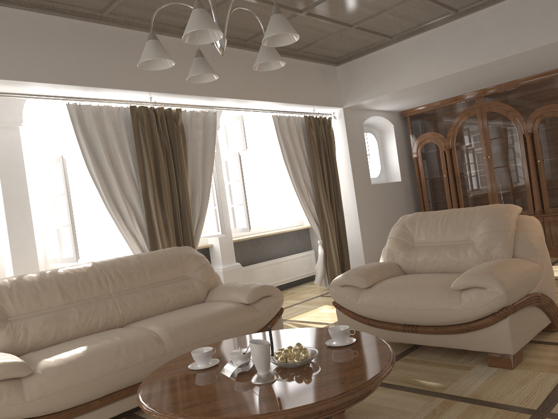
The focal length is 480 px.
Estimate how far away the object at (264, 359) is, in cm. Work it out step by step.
Opposite edges: (262, 339), (265, 384)
Physical size ~ 18.6 cm
Size in pixels = sqrt((265 - 262)**2 + (384 - 339)**2) = 45 px
Depth = focal length * physical size / size in pixels = 480 * 18.6 / 45 = 198.4 cm
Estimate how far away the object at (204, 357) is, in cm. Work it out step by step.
Opposite edges: (191, 351), (214, 351)
Physical size ~ 11.3 cm
Size in pixels = 214 - 191 = 23 px
Depth = focal length * physical size / size in pixels = 480 * 11.3 / 23 = 235.8 cm
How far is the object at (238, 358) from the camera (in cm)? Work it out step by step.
Opposite edges: (249, 344), (227, 376)
Physical size ~ 17.8 cm
Size in pixels = sqrt((249 - 227)**2 + (376 - 344)**2) = 39 px
Depth = focal length * physical size / size in pixels = 480 * 17.8 / 39 = 219.1 cm
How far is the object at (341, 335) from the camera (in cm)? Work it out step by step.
Opposite edges: (328, 332), (355, 332)
Physical size ~ 12.8 cm
Size in pixels = 355 - 328 = 27 px
Depth = focal length * physical size / size in pixels = 480 * 12.8 / 27 = 227.6 cm
